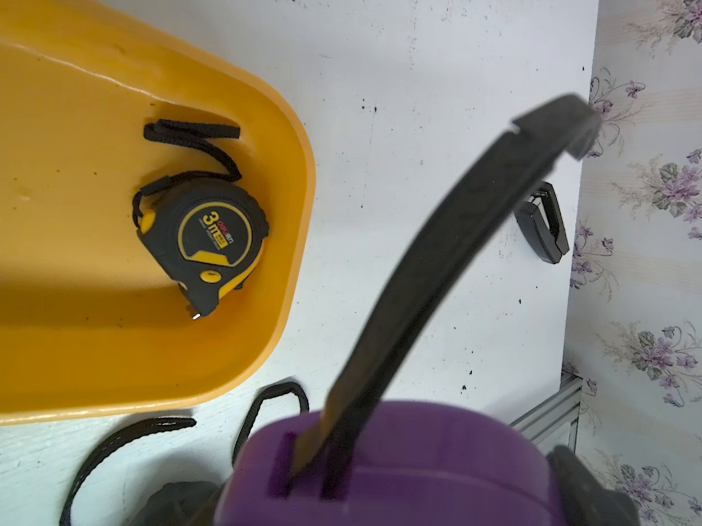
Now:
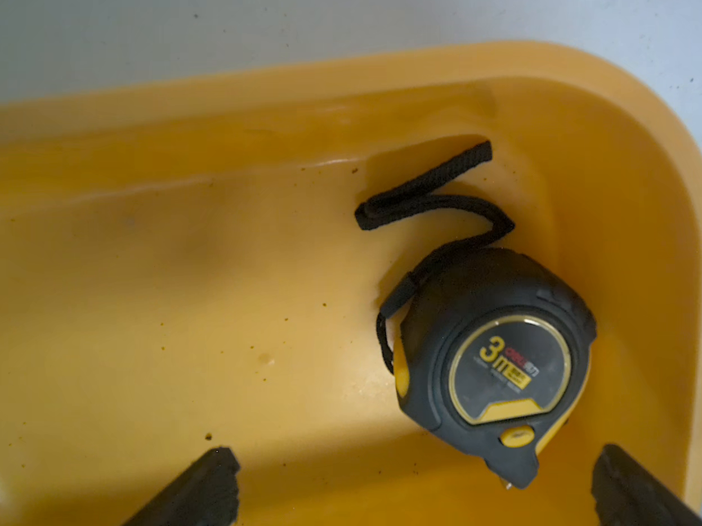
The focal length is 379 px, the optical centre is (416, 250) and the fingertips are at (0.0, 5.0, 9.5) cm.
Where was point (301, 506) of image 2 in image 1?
out of view
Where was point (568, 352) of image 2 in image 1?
[251, 236]
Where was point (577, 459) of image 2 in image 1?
[240, 320]
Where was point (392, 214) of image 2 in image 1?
[171, 136]
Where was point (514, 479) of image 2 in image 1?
[201, 309]
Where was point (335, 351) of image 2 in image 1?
[90, 209]
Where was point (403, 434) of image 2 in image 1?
[122, 290]
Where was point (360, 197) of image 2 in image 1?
[149, 120]
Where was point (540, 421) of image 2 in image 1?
[226, 271]
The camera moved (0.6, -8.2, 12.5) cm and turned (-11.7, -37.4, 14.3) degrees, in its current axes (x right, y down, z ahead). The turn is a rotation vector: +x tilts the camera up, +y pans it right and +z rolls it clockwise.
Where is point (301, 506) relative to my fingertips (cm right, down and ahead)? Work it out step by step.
In image 1: out of view, so can't triangulate
Depth by eye ≈ 15.9 cm
Right of the camera ≈ -4.8 cm
Down from the camera ≈ 10.0 cm
From the fingertips = (right, down, depth) − fingertips = (-4.8, 10.0, 15.9) − (0.0, 5.0, 9.5) = (-4.8, 5.0, 6.4) cm
Would closing now pinch that exact spot? no
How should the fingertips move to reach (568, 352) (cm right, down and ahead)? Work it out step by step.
In image 1: (251, 236)
Lens distortion: small
Corrected for the turn = (251, 236) rotated by (11.7, 37.4, -14.3) degrees = (499, 167)
Disparity in y = 167 − 352 = -185 px
Pixels from centre = 167 − 250 = -83 px
Depth = (focal length × move down − pixels from centre × move ahead) ÷ disparity = (379 × (-8.2) − (-83) × 12.5) ÷ (-185) = (-3107.8 − (-1037.5)) ÷ (-185) = -2070.3 ÷ (-185) = 11.2 cm
Right of the camera ≈ 4.5 cm
Down from the camera ≈ 2.8 cm
From the fingertips = (right, down, depth) − fingertips = (4.5, 2.8, 11.2) − (0.0, 5.0, 9.5) = (4.5, -2.2, 1.7) cm
Would closing now pinch that exact spot? no
